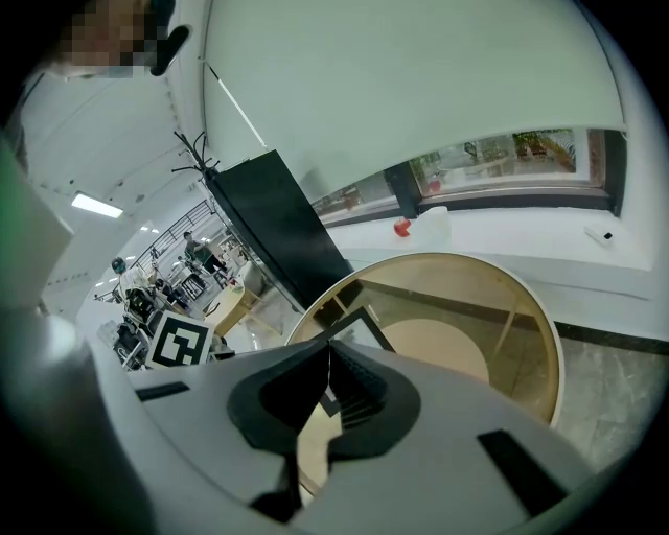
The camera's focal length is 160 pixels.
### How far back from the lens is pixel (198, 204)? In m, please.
5.15m

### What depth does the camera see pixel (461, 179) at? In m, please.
0.58m

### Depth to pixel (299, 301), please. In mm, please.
864mm

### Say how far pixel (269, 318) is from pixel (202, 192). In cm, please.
693cm

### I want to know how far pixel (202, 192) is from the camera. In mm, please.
5100mm

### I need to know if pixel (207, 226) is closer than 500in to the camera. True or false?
true

